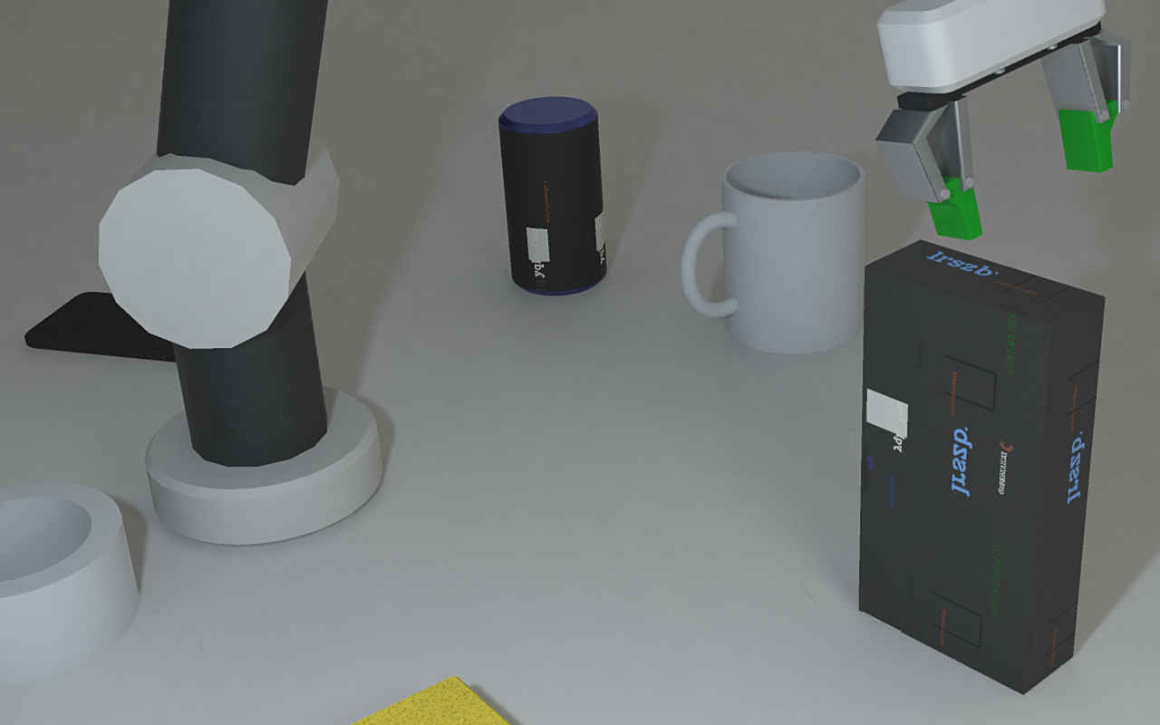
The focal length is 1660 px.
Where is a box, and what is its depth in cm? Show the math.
Location: (976, 458)
Edge pixels: (951, 657), (987, 260)
Apparent size = sqrt((987 - 951)^2 + (657 - 260)^2) = 399 px
Actual size: about 18.2 cm
Distance from the camera = focal length * actual size / apparent size = 1660 * 18.2 / 399 = 75.7 cm
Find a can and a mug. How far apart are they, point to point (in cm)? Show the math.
Can: at (553, 195), depth: about 108.9 cm
Mug: at (787, 252), depth: about 99.7 cm
Offset across the image: about 14.9 cm
Depth offset = 108.9 - 99.7 = 9.2 cm
Distance = sqrt(offset across the image^2 + depth offset^2) = sqrt(14.9^2 + 9.2^2) = 17.5 cm
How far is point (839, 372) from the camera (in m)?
1.002
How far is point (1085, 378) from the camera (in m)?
0.671
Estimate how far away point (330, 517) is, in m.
0.872
